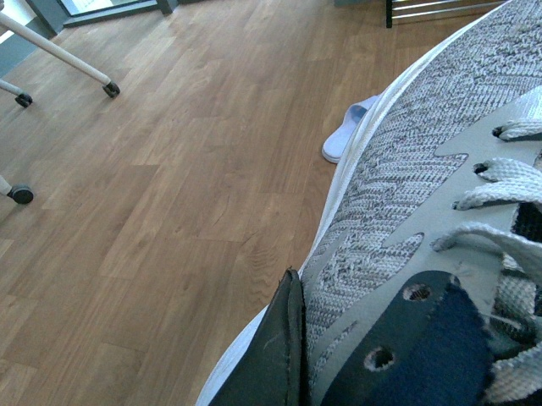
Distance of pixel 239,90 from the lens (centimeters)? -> About 107.8 centimeters.
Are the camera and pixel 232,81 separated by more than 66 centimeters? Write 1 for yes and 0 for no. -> 1
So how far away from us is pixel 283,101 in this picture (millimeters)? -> About 969 millimeters.
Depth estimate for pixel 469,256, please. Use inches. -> Depth: 2.8 inches.
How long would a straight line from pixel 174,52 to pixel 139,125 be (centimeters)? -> I get 49.9 centimeters.
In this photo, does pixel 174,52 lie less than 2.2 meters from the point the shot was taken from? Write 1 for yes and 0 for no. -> 1
